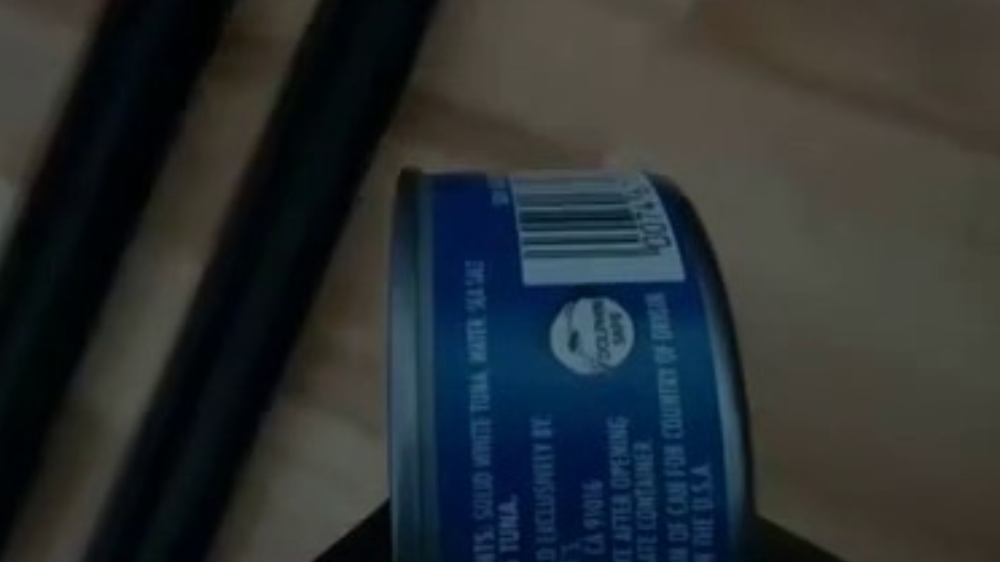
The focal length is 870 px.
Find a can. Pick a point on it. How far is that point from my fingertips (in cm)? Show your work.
Where the fingertips would meet: pixel (573, 539), depth ≈ 11.0 cm
Can: pixel (568, 380), depth ≈ 8.1 cm
Ahead = object depth - fingertip depth = 8.1 - 11.0 = -2.9 cm
Right of the fingertips ≈ -0.3 cm
Down from the fingertips ≈ -2.0 cm
Distance = sqrt(ahead^2 + right^2 + down^2) = sqrt((-2.9)^2 + (-0.3)^2 + (-2.0)^2) = 3.5 cm
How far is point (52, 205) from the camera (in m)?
0.218
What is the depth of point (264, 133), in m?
0.211
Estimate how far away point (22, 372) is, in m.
0.215
